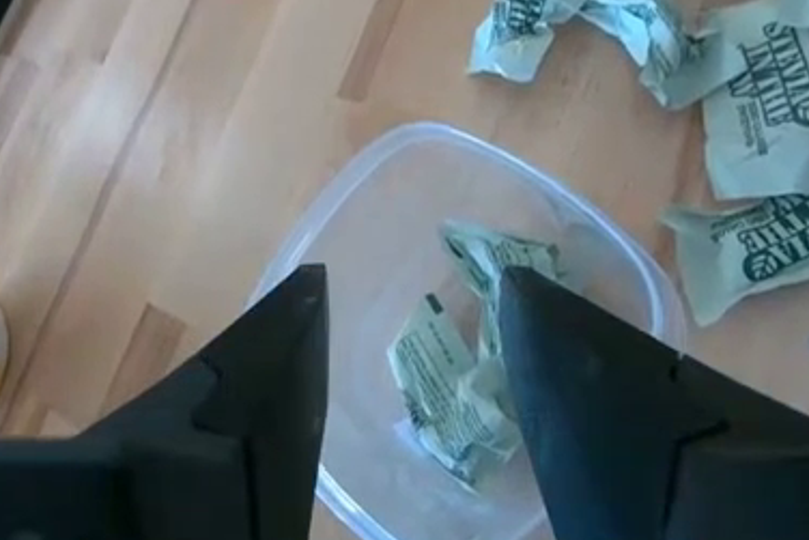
**How far off are the gripper fingertips from the pale green sachet at (792, 239)? Round it.**
11 centimeters

